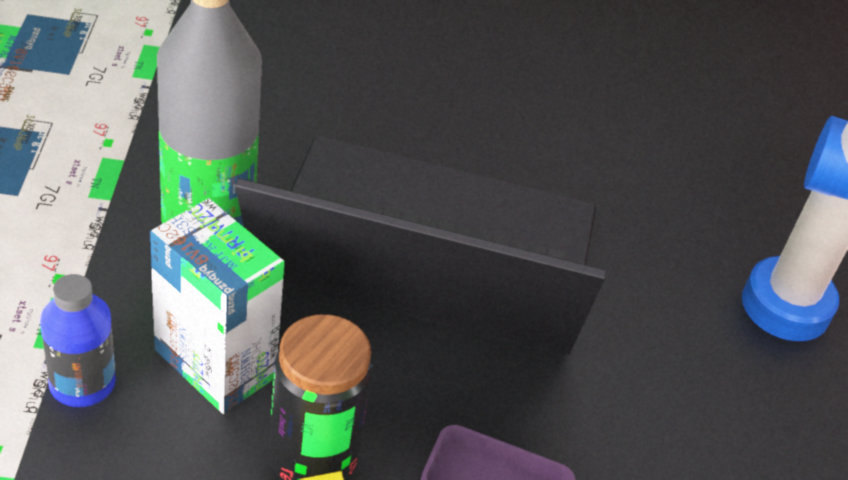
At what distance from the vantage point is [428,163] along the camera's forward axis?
52.52 inches

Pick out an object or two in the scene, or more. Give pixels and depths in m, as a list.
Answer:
- bottle (78, 343): 1.016 m
- box (216, 303): 0.996 m

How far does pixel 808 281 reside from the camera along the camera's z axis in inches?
47.26

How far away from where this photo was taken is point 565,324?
1114 mm

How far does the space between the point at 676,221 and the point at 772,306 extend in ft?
0.53

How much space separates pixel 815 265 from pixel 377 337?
42.1 centimetres

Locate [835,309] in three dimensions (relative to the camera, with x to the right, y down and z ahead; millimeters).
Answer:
(406, 69, 1231)

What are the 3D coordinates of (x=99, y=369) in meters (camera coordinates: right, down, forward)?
(-0.274, 0.109, 1.053)

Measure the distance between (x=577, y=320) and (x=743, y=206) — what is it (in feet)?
1.19

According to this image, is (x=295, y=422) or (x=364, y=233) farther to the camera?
(x=364, y=233)

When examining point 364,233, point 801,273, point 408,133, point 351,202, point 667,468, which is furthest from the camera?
point 408,133

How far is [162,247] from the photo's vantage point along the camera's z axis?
101.7cm

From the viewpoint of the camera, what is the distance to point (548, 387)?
115.8 centimetres

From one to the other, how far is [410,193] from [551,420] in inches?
11.78

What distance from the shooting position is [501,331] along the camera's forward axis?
1.17m

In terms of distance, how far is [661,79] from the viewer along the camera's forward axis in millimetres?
1512

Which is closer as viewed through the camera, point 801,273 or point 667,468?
point 667,468

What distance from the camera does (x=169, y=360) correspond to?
1117 millimetres
